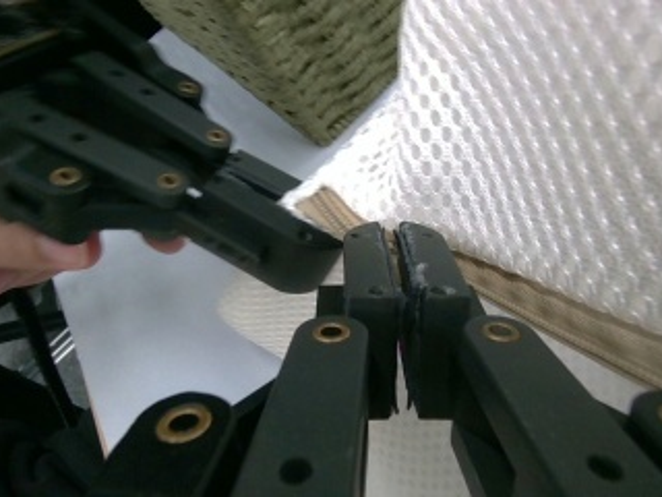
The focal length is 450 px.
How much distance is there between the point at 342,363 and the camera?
0.206 ft

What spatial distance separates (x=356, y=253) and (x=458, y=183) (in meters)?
0.030

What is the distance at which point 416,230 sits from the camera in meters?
0.101

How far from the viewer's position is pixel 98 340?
0.877 feet

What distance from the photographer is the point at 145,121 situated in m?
0.137

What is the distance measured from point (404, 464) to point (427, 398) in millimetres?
85

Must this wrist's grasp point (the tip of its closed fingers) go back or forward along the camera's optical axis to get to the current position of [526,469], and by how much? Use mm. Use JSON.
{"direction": "back", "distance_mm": 62}

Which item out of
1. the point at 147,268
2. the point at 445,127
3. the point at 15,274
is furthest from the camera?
the point at 147,268

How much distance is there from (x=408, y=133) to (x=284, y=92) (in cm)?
11.9

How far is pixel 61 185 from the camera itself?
0.110m

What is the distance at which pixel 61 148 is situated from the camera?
11.3cm

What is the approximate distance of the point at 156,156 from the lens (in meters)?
0.143

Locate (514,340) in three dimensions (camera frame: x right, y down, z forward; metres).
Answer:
(0.028, 0.014, 0.066)

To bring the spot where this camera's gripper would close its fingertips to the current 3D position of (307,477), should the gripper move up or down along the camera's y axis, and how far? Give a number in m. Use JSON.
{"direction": "down", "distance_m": 0.018}

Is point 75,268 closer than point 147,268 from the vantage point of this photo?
Yes

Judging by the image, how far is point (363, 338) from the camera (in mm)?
68

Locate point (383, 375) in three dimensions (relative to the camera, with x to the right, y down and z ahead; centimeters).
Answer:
(0.9, 2.2, 7.8)

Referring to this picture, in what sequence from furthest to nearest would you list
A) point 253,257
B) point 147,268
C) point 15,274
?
point 147,268
point 15,274
point 253,257

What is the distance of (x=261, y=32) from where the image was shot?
18.7 centimetres

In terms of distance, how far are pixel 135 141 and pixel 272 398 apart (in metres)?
0.114

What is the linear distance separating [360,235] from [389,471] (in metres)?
0.094

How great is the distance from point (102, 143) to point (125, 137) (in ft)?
0.093

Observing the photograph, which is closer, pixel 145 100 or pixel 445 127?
pixel 445 127

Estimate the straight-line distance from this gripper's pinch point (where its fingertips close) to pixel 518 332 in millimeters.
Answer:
45

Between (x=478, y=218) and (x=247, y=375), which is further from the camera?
(x=247, y=375)

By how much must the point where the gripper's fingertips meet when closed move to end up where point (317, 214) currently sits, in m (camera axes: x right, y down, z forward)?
(-0.021, -0.016, 0.022)

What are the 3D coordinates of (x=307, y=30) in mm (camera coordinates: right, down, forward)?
(-10, -95, 197)
